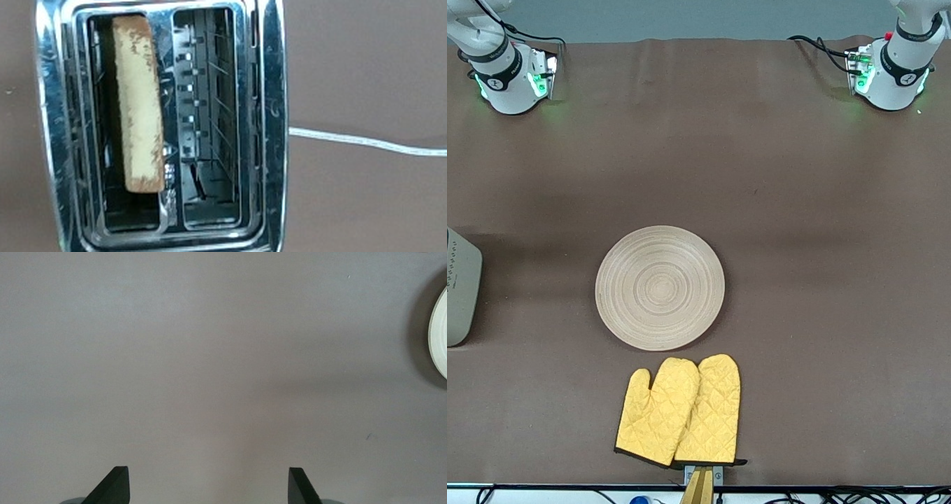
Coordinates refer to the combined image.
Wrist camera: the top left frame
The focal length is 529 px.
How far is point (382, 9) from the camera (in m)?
0.50
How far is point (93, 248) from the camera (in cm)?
34.4
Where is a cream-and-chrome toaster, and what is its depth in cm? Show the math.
Pixel: (163, 104)
Edges: (42, 111), (287, 101)
Span in pixels = sqrt((287 - 42)^2 + (111 - 101)^2) = 245 px
Physical span: about 15.2 cm
Distance from the camera = focal length * physical span / span in pixels = 529 * 15.2 / 245 = 32.8 cm
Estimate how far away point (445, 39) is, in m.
0.50
